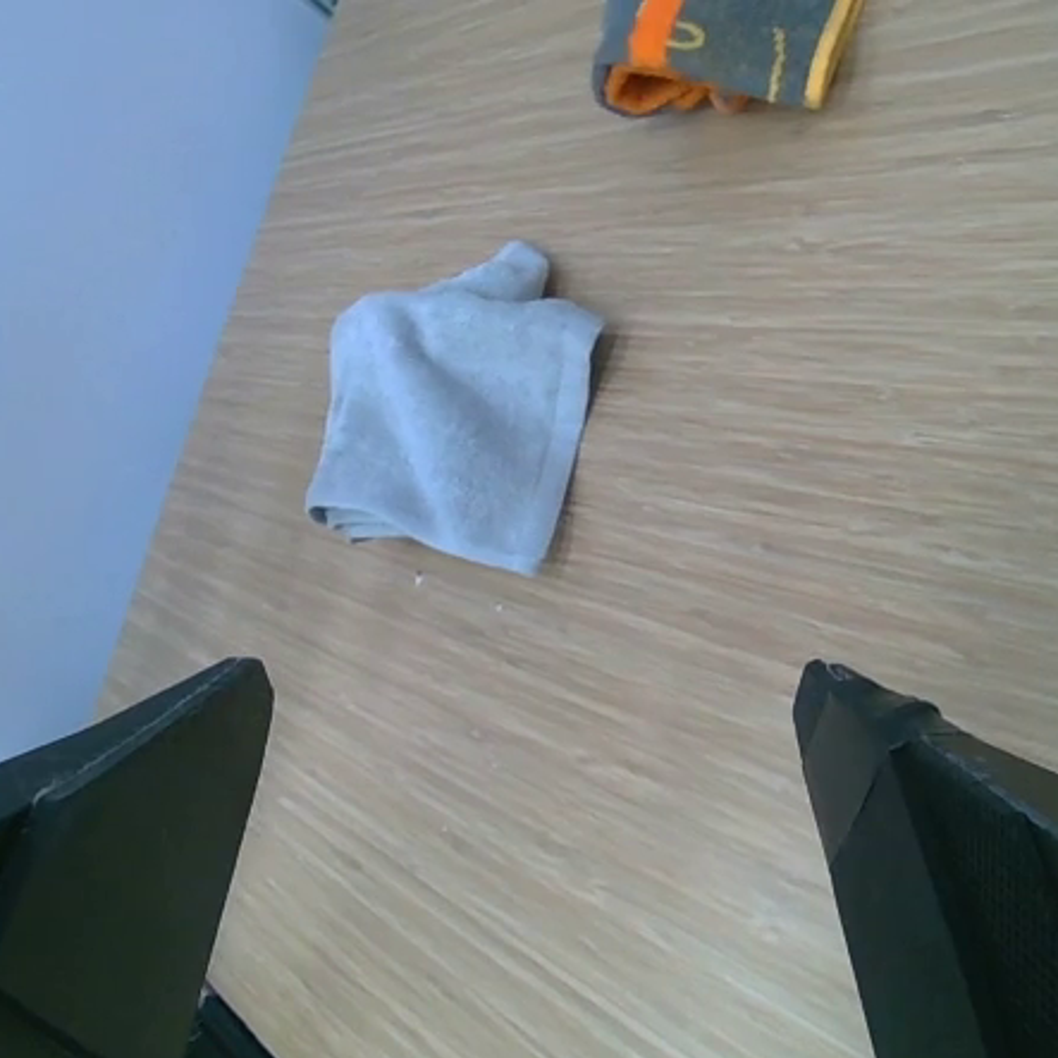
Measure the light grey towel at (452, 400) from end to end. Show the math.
Real size ~ 14.5 cm
Endpoints: (424, 543), (480, 265)
Size in pixels = sqrt((480 - 424)**2 + (543 - 265)**2) = 284 px
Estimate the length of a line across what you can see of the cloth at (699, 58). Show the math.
Real size ~ 10.6 cm
Endpoints: (595, 58), (839, 58)
Size in pixels = 839 - 595 = 244 px
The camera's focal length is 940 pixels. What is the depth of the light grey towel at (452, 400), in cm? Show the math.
Depth = focal length * real size / size in pixels = 940 * 14.5 / 284 = 48.0 cm
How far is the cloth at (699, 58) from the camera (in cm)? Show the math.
Depth = focal length * real size / size in pixels = 940 * 10.6 / 244 = 40.8 cm
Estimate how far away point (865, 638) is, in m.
0.335
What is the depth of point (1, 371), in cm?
70.3
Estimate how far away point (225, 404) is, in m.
0.710
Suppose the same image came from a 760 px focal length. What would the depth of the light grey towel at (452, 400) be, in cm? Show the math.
Depth = focal length * real size / size in pixels = 760 * 14.5 / 284 = 38.8 cm
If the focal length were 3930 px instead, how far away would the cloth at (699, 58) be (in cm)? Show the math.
Depth = focal length * real size / size in pixels = 3930 * 10.6 / 244 = 170.7 cm
